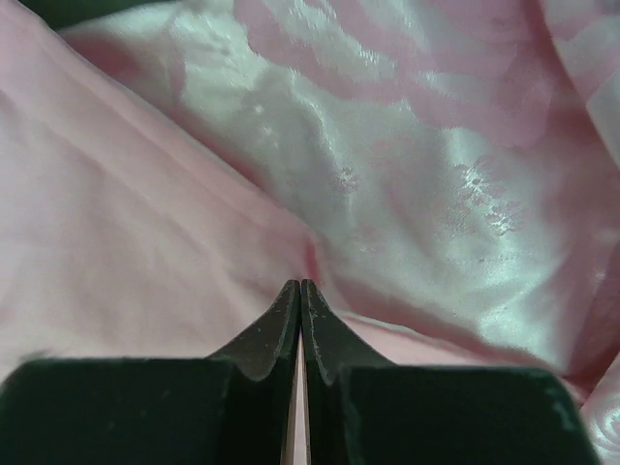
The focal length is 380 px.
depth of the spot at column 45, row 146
roughly 5.4in
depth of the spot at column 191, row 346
roughly 6.4in
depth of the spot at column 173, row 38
roughly 5.1in
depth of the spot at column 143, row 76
roughly 5.3in
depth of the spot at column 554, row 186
roughly 5.6in
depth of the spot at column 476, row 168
roughly 5.6in
